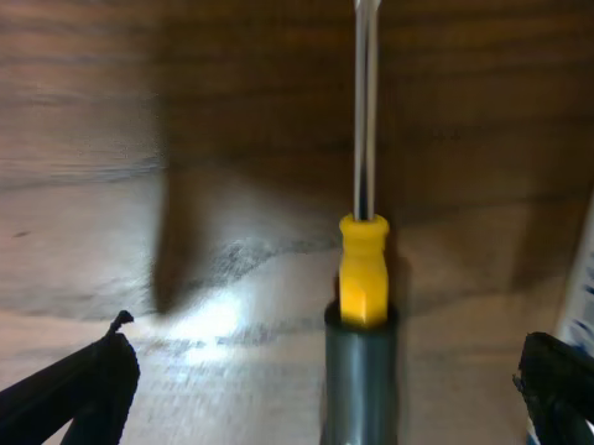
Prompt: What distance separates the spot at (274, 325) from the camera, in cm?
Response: 11.0 centimeters

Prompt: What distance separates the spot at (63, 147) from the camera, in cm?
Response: 9.4 centimeters

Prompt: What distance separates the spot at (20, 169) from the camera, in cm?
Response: 9.6 centimeters

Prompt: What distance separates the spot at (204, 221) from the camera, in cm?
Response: 9.9 centimeters

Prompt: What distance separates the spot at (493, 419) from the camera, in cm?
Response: 12.0 centimeters

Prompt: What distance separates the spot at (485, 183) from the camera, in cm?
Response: 9.2 centimeters

